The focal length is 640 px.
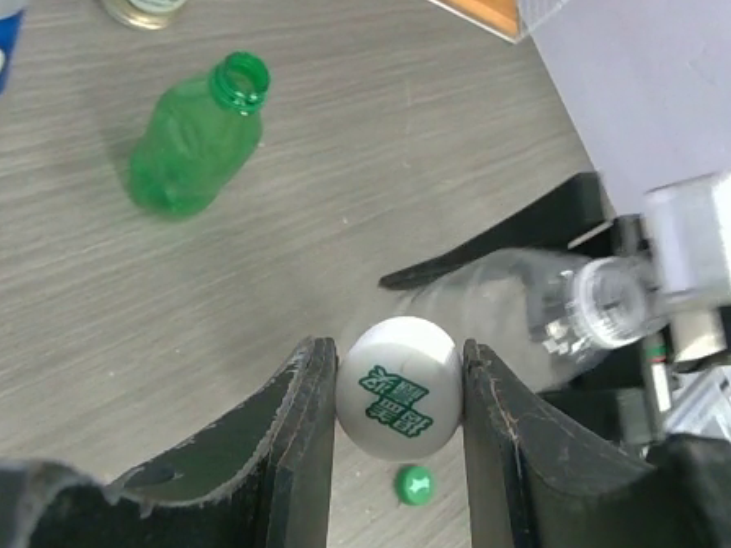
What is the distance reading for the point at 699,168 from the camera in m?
0.701

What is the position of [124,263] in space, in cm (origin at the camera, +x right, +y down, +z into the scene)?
(-16.0, -0.7, 43.9)

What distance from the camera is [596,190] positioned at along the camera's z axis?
25.2 cm

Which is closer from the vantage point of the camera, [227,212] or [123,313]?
[123,313]

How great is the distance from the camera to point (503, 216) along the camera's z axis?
2.128 ft

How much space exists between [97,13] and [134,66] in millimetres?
45

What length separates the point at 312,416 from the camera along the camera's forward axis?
9.9cm

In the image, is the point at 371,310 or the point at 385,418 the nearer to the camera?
the point at 385,418

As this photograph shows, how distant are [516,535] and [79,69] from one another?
1.576ft

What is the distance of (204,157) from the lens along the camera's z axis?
0.378m

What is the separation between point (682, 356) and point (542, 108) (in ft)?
1.832

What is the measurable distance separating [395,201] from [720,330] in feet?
1.333

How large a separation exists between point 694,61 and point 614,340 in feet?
1.917

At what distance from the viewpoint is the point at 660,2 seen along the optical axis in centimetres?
67.4

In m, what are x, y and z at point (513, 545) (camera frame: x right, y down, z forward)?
(0.016, 0.029, 0.068)

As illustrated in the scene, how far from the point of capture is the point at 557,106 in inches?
29.68

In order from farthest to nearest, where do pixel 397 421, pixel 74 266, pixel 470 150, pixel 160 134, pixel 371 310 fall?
1. pixel 470 150
2. pixel 371 310
3. pixel 74 266
4. pixel 160 134
5. pixel 397 421

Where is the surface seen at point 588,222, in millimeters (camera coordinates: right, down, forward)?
(89, -20, 249)

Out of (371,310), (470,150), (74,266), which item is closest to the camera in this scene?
(74,266)

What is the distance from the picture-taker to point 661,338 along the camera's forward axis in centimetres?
24.0

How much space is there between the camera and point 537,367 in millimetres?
238

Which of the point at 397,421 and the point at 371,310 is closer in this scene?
the point at 397,421

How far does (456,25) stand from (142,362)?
49.0 cm
